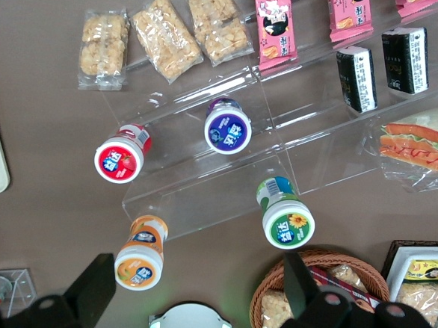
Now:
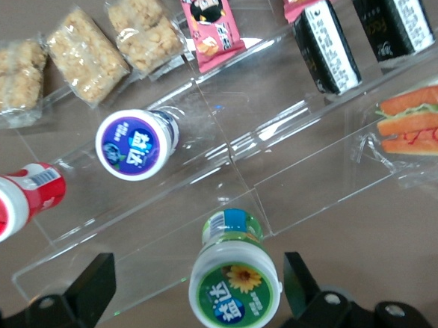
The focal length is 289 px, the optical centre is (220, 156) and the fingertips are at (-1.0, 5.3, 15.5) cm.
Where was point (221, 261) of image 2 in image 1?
[287, 211]
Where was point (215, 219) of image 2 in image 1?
[269, 182]
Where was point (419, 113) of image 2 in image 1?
[407, 139]
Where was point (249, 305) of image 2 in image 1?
[296, 235]
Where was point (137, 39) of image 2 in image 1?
[214, 34]
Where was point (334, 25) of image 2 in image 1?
[369, 68]
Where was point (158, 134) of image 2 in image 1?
[247, 127]
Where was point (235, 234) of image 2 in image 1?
[290, 196]
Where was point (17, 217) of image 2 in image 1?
[140, 168]
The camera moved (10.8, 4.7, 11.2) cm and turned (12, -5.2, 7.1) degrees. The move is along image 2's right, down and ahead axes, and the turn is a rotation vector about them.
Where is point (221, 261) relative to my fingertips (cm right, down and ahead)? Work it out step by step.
In image 1: (287, 211)
Lens distortion: small
Corrected for the turn = (287, 211) rotated by (-12, 5.2, -7.1) degrees = (331, 268)
Disparity in x = 331 - 221 = 110 px
Pixels from centre = 331 - 220 = 111 px
Depth = (focal length · move right - pixels from centre · move ahead) / disparity = (289 · 10.8 - 111 · 11.2) / 110 = (3121.2 - 1243.2) / 110 = 1878 / 110 = 17.1 cm
Right of the camera = (x - centre x) · depth / focal length = (221 - 220) · 17.1 / 289 = 0.1 cm
Down from the camera = (y - centre y) · depth / focal length = (261 - 156) · 17.1 / 289 = 6.2 cm
Offset = (right, down, depth) - fingertips = (0.1, 6.2, 17.1) - (-1.0, 5.3, 15.5) = (1.1, 0.9, 1.6) cm
Between the fingers? maybe
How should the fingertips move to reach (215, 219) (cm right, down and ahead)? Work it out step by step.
In image 1: (269, 182)
Lens distortion: small
Corrected for the turn = (269, 182) rotated by (-12, 5.2, -7.1) degrees = (306, 238)
Disparity in x = 306 - 215 = 91 px
Pixels from centre = 306 - 220 = 86 px
Depth = (focal length · move right - pixels from centre · move ahead) / disparity = (289 · 10.8 - 86 · 11.2) / 91 = (3121.2 - 963.2) / 91 = 2158 / 91 = 23.7 cm
Right of the camera = (x - centre x) · depth / focal length = (215 - 220) · 23.7 / 289 = -0.4 cm
Down from the camera = (y - centre y) · depth / focal length = (219 - 156) · 23.7 / 289 = 5.2 cm
Offset = (right, down, depth) - fingertips = (-0.4, 5.2, 23.7) - (-1.0, 5.3, 15.5) = (0.6, -0.1, 8.2) cm
Between the fingers? no
